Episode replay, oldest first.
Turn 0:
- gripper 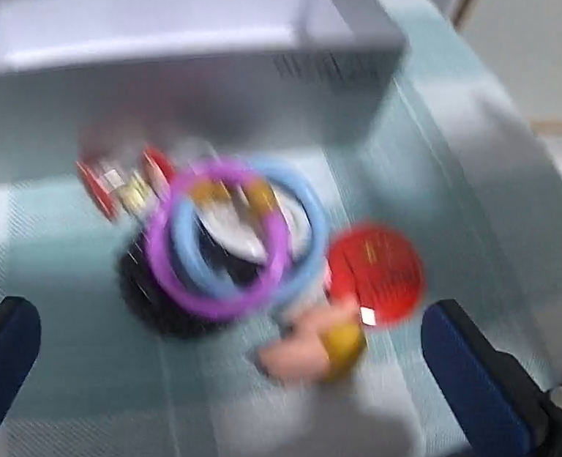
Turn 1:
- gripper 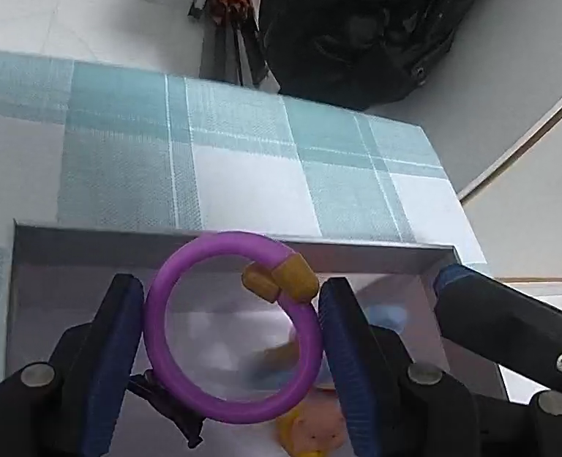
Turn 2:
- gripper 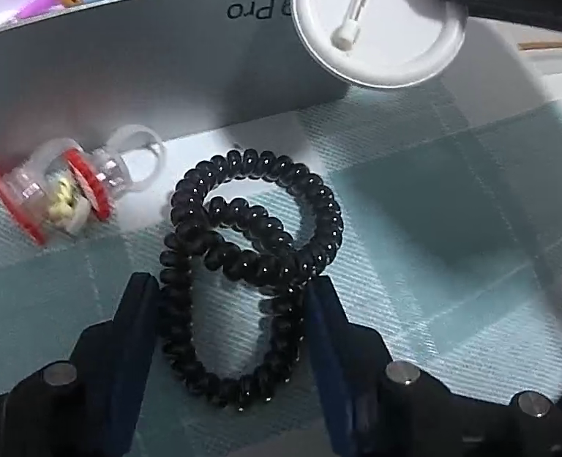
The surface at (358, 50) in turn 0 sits 6.2in from the camera.
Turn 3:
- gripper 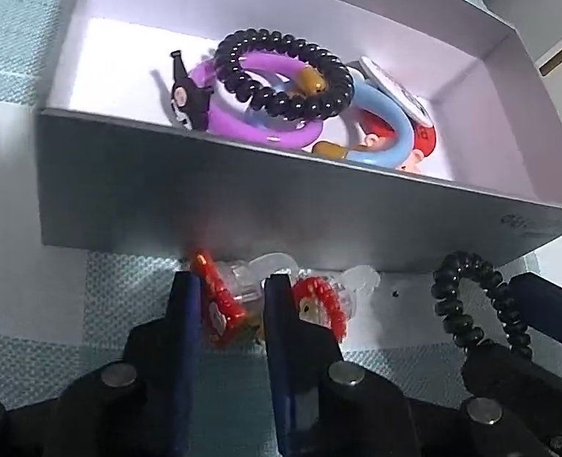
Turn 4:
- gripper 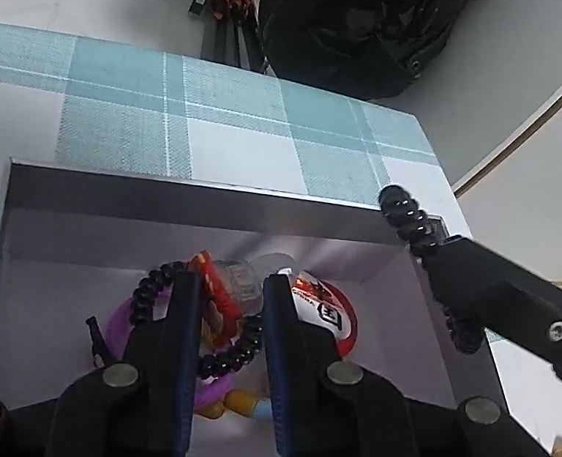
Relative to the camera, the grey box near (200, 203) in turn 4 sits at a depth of 6.0in.
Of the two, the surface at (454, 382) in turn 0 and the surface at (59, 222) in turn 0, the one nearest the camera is the surface at (454, 382) in turn 0.
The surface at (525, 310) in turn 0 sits 7.2in from the camera.
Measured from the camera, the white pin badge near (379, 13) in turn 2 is 3.6in away.
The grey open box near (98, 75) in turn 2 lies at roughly 4.2in from the camera.
